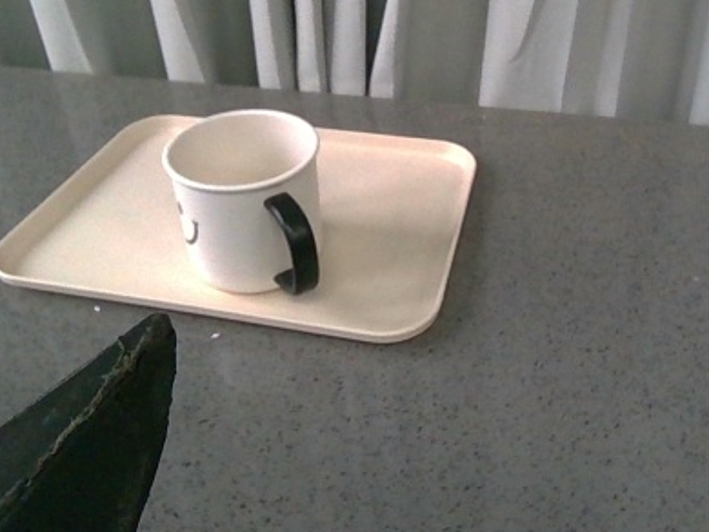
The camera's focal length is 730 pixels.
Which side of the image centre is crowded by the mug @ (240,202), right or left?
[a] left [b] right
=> a
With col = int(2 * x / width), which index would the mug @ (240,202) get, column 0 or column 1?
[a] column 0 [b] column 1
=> a
